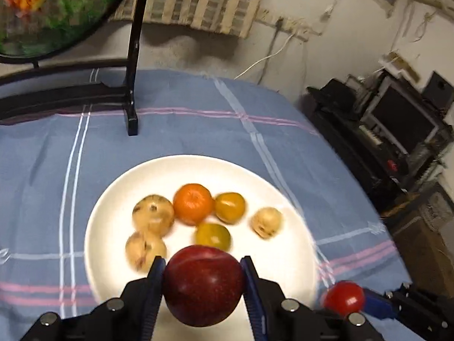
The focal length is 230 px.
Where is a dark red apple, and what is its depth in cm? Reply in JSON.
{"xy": [202, 284], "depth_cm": 9.7}
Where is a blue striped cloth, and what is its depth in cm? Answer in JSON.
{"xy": [14, 197], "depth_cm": 22.6}
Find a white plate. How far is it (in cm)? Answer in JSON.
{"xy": [112, 204], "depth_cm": 23.5}
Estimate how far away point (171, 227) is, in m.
0.26
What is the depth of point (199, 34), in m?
0.81
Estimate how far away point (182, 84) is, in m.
0.48
